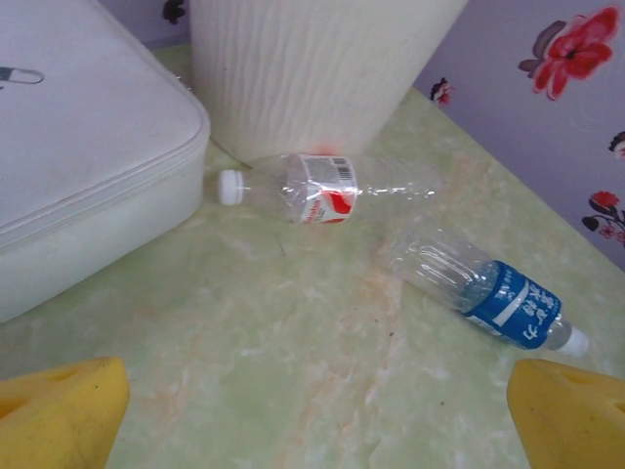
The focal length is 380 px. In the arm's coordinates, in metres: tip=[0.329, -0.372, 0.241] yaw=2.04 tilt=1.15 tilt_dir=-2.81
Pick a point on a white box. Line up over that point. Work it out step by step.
White box: at (104, 136)
Spot straight below the gripper: (227, 450)
Gap right in the picture ≈ -0.122 m
Gap up in the picture ≈ 0.178 m
Picture right, in the arm's axes = (cos(yaw), sin(yaw)) = (cos(2.04), sin(2.04)) = (-0.452, 0.892)
Picture up, in the arm's axes = (-sin(yaw), cos(yaw)) = (-0.892, -0.452)
Move = gap right × picture right + gap up × picture up = -0.122 × (-0.452, 0.892) + 0.178 × (-0.892, -0.452) = (-0.104, -0.189) m
New position = tip + move = (0.329, -0.372) + (-0.104, -0.189) = (0.225, -0.561) m
Length of the move = √((-0.104)² + (-0.189)²) = 0.216 m
Lined up to begin with (within 0.02 m)? 0.216 ≥ 0.02, so no
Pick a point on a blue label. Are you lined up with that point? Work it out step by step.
Blue label: at (520, 310)
Spot straight below the gripper: (227, 450)
Gap right in the picture ≈ 0.236 m
Gap up in the picture ≈ 0.115 m
Picture right, in the arm's axes = (cos(yaw), sin(yaw)) = (cos(2.04), sin(2.04)) = (-0.452, 0.892)
Picture up, in the arm's axes = (-sin(yaw), cos(yaw)) = (-0.892, -0.452)
Move = gap right × picture right + gap up × picture up = 0.236 × (-0.452, 0.892) + 0.115 × (-0.892, -0.452) = (-0.209, 0.159) m
New position = tip + move = (0.329, -0.372) + (-0.209, 0.159) = (0.120, -0.213) m
Length of the move = √((-0.209)² + 0.159²) = 0.263 m
Lined up (within 0.02 m)? 0.263 ≥ 0.02, so no
